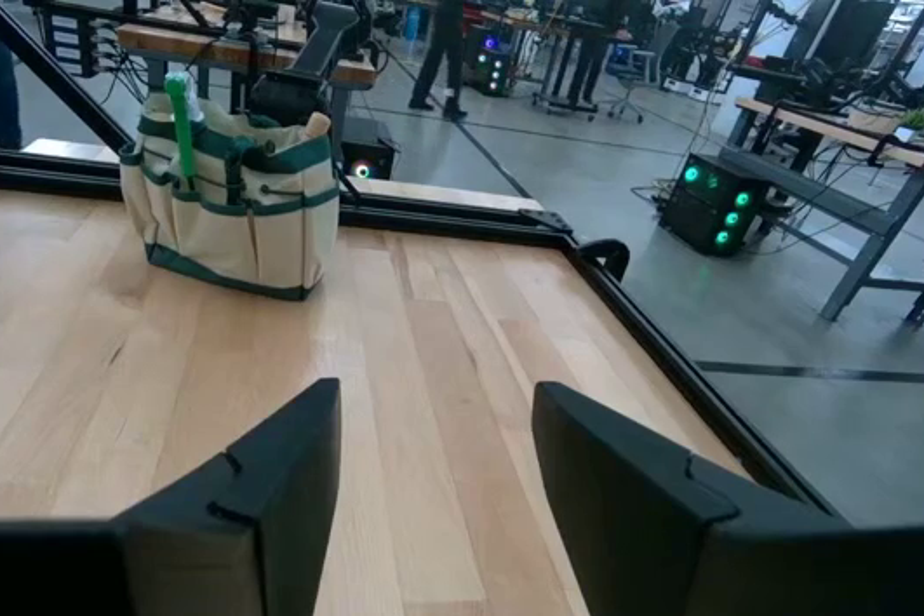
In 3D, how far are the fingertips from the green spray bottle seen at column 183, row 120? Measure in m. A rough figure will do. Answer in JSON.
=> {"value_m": 0.39}
